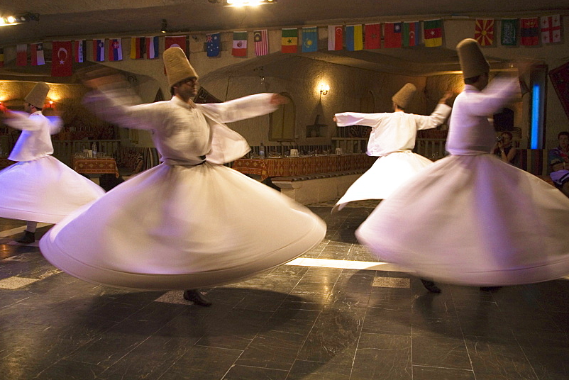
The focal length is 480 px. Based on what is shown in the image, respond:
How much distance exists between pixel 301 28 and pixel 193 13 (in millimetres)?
2407

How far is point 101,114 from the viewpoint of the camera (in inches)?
118

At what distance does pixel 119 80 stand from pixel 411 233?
7.20 ft

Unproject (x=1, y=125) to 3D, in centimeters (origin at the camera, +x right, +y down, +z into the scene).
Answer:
(-1064, -241, 1764)

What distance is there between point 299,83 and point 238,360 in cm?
1169

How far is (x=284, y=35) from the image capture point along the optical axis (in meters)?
10.6

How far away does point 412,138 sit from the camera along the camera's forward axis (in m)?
5.37

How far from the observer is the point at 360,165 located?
11.6 metres

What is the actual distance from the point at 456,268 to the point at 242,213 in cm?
135

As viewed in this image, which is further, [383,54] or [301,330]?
[383,54]

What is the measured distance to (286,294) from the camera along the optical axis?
390 centimetres

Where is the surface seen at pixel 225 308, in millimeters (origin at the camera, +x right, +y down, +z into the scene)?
(-438, 874, 3544)

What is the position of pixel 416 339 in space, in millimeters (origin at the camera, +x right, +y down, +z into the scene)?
(816, 925, 3000)

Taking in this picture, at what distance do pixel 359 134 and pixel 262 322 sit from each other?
487 inches

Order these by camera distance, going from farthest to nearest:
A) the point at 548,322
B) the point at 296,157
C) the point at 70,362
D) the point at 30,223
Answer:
the point at 296,157
the point at 30,223
the point at 548,322
the point at 70,362

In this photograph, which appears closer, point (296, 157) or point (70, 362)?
point (70, 362)

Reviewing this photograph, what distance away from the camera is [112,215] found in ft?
9.65

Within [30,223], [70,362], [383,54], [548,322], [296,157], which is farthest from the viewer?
[383,54]

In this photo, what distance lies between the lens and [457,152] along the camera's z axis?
3.59m

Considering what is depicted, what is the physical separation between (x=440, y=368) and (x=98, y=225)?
213 cm

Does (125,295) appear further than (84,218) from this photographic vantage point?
Yes

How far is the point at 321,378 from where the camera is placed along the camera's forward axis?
8.21 feet

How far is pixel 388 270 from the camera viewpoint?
465 centimetres
